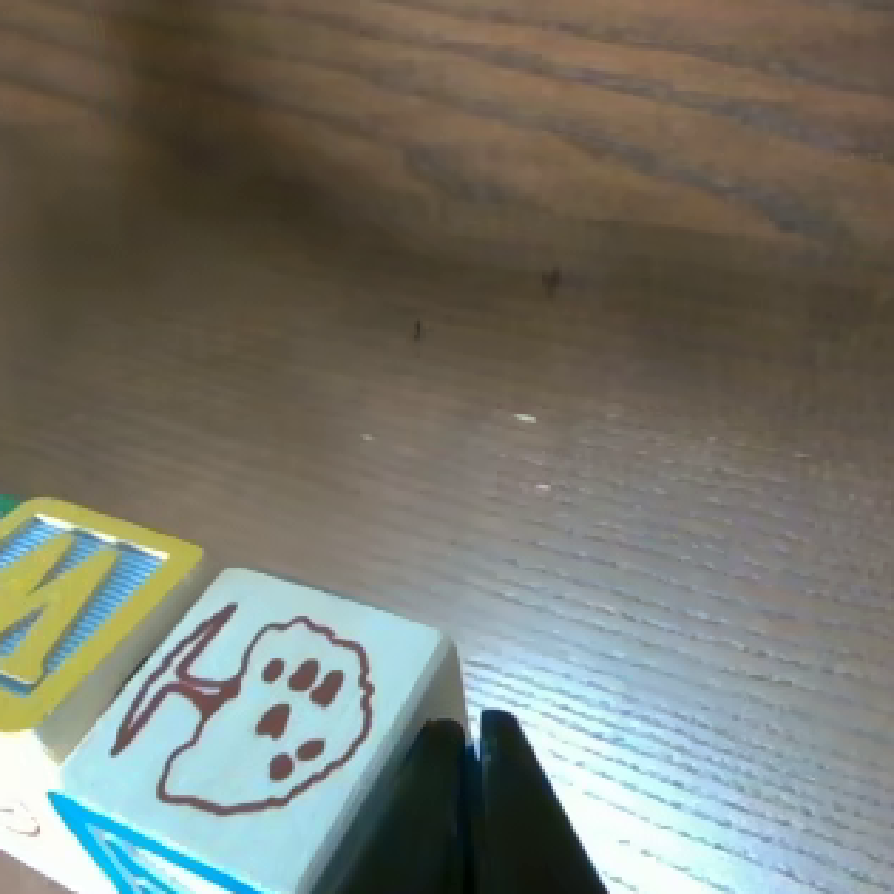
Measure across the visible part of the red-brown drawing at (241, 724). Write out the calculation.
Real span ≈ 2.3 cm
Edges: (168, 802), (330, 631)
Span in the image = √((330 − 168)² + (802 − 631)²) = 236 px
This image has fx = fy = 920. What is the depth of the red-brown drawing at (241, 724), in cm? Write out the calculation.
Distance from the camera = focal length × real span ÷ span in the image = 920 × 2.3 ÷ 236 = 9.0 cm
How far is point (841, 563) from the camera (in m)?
0.20
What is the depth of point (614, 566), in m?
0.22
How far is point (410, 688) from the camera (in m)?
0.09
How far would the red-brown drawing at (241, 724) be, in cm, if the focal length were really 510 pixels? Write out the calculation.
Distance from the camera = focal length × real span ÷ span in the image = 510 × 2.3 ÷ 236 = 5.0 cm
